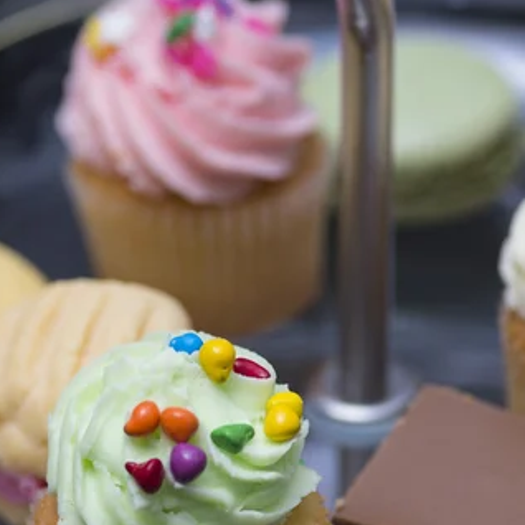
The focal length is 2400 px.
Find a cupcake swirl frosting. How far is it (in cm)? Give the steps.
Location: (177, 453)
Edges: (48, 466), (302, 439)
Span in pixels = sqrt((302 - 48)**2 + (466 - 439)**2) = 255 px
Physical span ~ 3.8 cm
Depth = focal length * physical span / span in pixels = 2400 * 3.8 / 255 = 35.8 cm
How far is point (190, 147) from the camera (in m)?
0.439
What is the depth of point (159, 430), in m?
0.349
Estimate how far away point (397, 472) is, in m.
0.380
